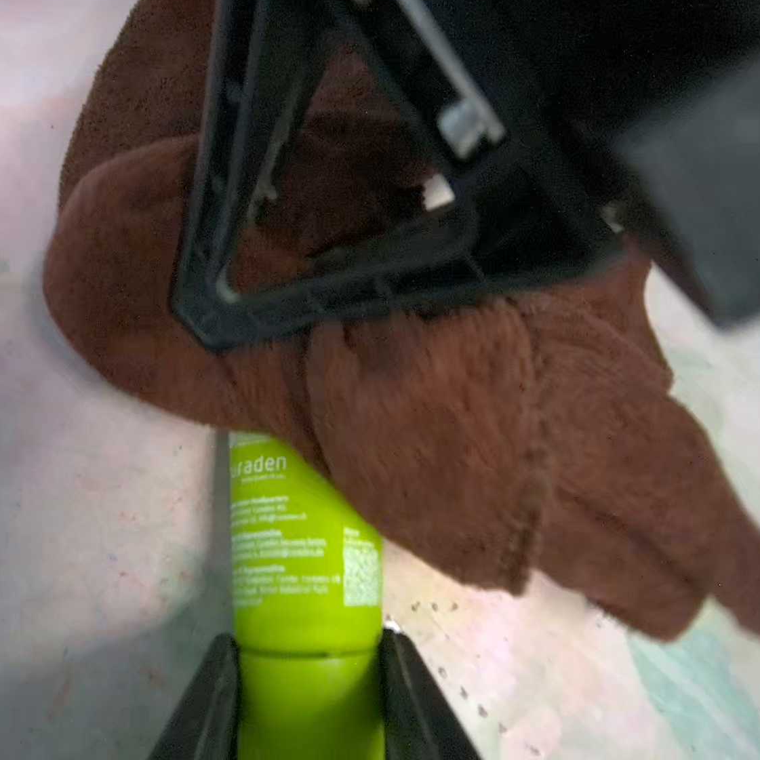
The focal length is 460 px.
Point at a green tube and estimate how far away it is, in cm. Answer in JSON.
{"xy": [308, 552], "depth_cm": 8.3}
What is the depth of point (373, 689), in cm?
8.4
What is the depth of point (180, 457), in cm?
11.0
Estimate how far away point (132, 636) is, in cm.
10.0
